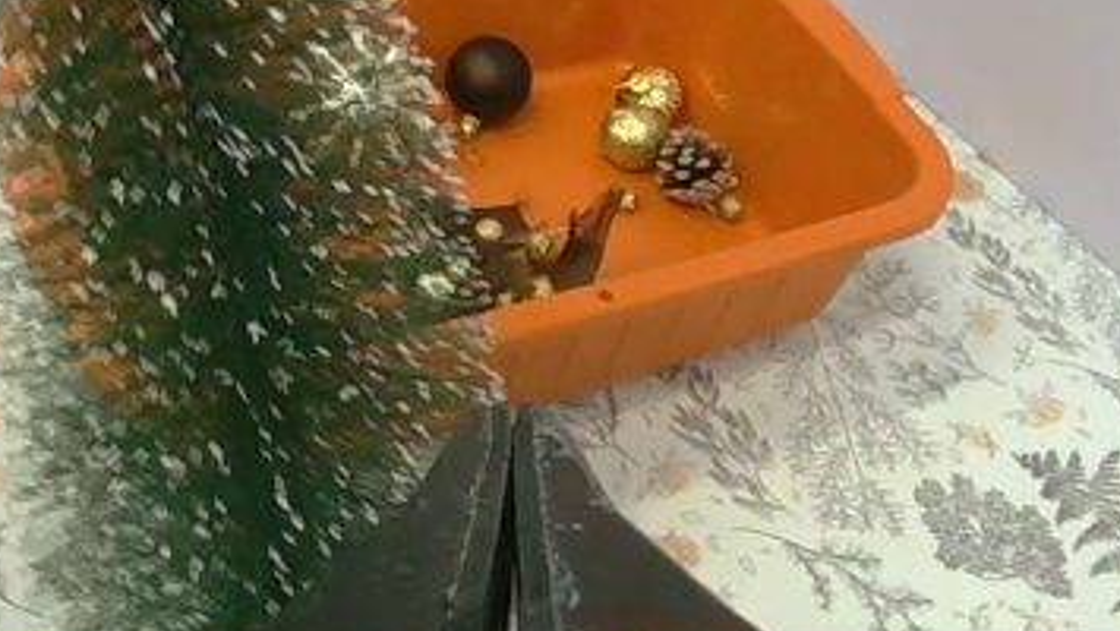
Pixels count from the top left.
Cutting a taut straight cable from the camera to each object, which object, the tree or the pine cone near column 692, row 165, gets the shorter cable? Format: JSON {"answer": "the tree"}
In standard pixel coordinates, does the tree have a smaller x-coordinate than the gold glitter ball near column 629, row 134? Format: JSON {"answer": "yes"}
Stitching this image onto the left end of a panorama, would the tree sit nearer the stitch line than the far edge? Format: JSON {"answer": "no"}
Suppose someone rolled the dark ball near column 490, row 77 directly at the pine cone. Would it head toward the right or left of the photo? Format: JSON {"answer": "right"}
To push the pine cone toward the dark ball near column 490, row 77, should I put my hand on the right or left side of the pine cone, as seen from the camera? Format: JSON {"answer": "right"}
